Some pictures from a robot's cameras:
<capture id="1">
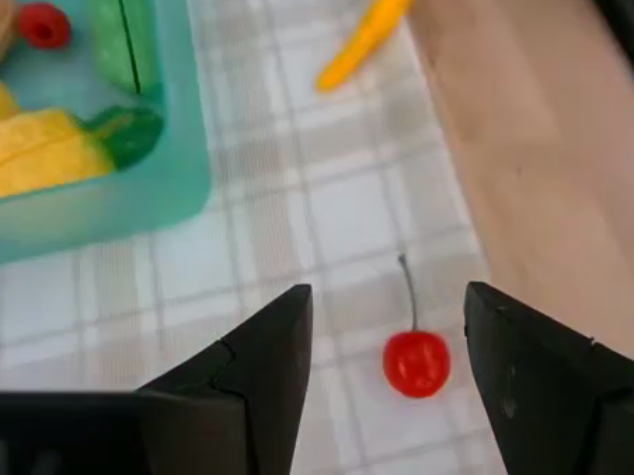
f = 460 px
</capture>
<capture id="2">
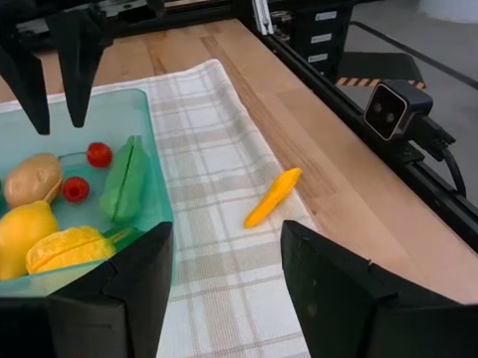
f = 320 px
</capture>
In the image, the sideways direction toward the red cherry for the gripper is left.
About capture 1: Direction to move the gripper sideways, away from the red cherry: left.
